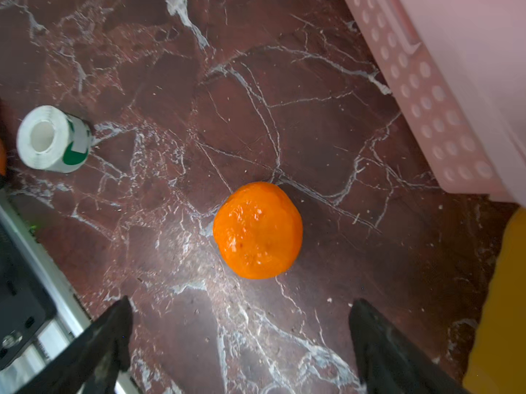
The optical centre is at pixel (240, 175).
Query: Determine the 3D coordinates of the white tape roll in the camera frame, defined as x right, y down, z forward, and express them in millimetres.
Result: -162, -29, 216
